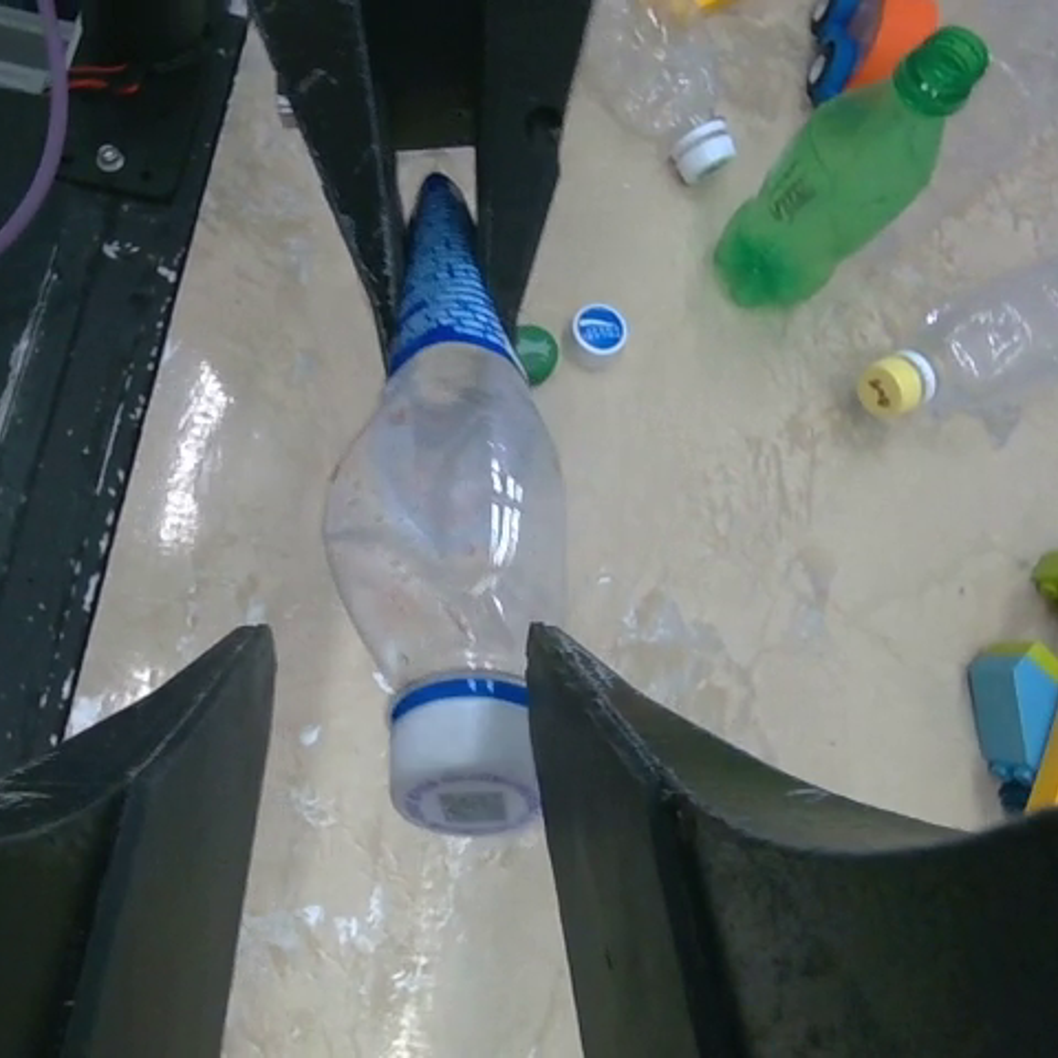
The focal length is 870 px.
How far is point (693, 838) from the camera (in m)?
0.065
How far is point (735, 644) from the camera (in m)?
0.428
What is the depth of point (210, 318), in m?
0.441
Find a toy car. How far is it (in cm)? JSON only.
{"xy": [865, 38], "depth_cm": 48.4}
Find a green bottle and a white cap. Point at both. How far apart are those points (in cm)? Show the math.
Green bottle: at (856, 166), depth ≈ 37.2 cm
White cap: at (459, 743), depth ≈ 14.1 cm
Offset across the image ≈ 27.0 cm
Depth offset = 37.2 - 14.1 = 23.1 cm
Total distance = √(offset across the image² + depth offset²) = √(27.0² + 23.1²) = 35.5 cm
